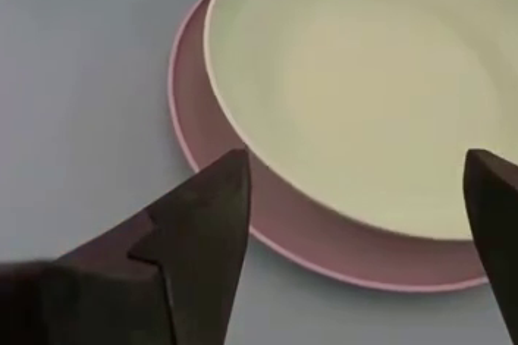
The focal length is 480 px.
Relative to the gripper, the pink plate @ (285, 226) is on the left.
The TCP, moving up or down in the tool frame to center on the pink plate @ (285, 226), needs to go 8.6 cm down.
The along-axis distance from the fingertips to the pink plate @ (285, 226) works out to 10.6 cm.
